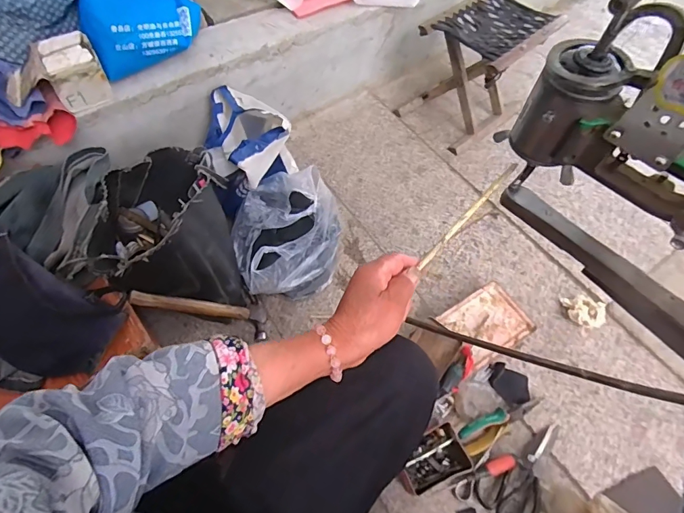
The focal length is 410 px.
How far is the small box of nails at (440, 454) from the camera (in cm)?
71.2
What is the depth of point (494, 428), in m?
0.72
